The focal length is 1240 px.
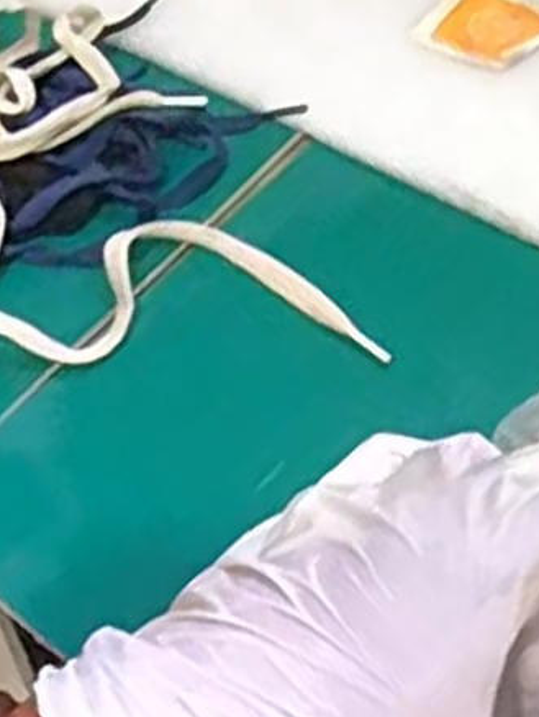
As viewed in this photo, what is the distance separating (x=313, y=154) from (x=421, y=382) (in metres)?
0.101

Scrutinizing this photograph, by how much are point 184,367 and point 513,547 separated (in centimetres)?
14.4

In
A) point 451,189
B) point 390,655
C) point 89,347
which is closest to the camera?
point 390,655

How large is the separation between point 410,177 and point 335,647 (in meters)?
0.209

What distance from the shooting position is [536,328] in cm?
44.1

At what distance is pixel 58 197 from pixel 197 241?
5.4 centimetres

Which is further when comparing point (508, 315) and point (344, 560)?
point (508, 315)

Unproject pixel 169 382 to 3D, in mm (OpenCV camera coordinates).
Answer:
(-34, 8, 426)

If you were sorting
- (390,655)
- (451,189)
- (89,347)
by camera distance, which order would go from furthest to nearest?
1. (451,189)
2. (89,347)
3. (390,655)

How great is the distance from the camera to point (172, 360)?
427mm

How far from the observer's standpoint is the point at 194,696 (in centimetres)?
30.6

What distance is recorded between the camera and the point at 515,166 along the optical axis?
0.468 meters

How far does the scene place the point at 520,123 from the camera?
47.8 centimetres

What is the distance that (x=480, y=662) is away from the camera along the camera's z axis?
1.048 feet

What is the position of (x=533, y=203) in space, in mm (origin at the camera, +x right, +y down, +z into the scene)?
(97, -57, 462)

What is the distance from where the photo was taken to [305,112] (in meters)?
0.477

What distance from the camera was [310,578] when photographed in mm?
329

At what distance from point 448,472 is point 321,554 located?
0.043 metres

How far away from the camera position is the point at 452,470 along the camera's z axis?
13.80 inches

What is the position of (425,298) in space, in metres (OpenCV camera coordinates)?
(0.056, -0.022, 0.450)

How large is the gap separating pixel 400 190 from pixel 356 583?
0.189 m

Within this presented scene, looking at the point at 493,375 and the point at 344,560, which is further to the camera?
the point at 493,375

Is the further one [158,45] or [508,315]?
[158,45]
